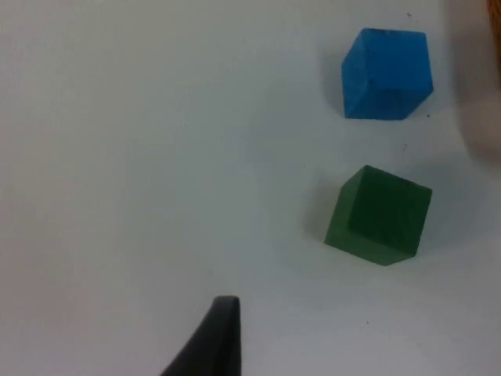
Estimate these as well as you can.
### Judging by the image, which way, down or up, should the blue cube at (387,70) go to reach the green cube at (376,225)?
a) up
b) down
b

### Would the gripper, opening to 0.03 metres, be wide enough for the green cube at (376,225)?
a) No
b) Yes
a

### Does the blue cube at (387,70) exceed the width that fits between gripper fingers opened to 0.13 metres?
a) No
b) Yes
a

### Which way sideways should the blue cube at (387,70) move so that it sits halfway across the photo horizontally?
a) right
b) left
b

